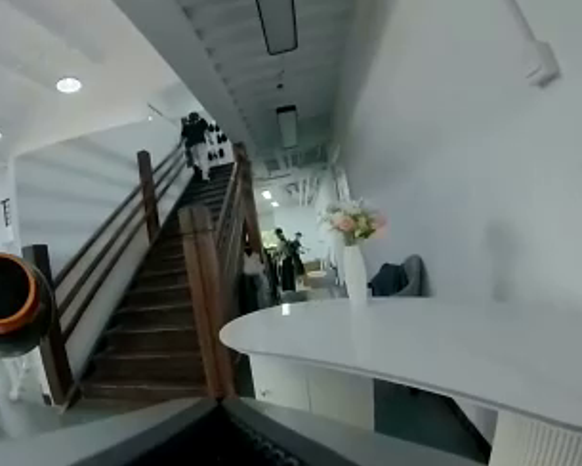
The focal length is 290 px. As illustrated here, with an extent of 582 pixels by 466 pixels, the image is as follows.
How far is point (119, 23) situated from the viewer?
3896 millimetres

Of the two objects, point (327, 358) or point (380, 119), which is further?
point (380, 119)

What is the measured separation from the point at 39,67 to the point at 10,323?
22.629ft

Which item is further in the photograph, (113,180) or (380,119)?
(113,180)

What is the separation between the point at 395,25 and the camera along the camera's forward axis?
134.6cm

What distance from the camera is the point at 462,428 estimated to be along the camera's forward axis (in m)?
1.212

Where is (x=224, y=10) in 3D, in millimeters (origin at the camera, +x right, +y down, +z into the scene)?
(-373, -1507, 1676)

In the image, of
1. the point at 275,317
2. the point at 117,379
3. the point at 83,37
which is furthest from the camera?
the point at 83,37

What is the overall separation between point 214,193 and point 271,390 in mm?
4087

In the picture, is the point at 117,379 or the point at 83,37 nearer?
the point at 117,379

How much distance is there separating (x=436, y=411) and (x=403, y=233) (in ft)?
3.671

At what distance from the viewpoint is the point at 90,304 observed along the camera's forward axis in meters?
2.118

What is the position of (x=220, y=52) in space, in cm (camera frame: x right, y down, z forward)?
(-50.7, -147.1, 211.3)

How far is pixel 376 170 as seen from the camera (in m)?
2.360

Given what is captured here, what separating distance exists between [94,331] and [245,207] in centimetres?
216.3

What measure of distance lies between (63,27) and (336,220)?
576.9cm

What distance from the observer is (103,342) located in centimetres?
210.7

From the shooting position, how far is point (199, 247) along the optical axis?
1.530m

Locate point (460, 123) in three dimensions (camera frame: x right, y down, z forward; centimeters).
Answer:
(67.2, -42.9, 107.7)

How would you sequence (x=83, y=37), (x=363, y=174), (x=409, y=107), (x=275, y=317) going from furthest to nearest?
(x=83, y=37) → (x=363, y=174) → (x=409, y=107) → (x=275, y=317)

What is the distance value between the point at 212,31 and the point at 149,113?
4883 millimetres

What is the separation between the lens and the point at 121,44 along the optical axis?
14.403 ft

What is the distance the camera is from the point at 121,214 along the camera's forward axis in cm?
294.6
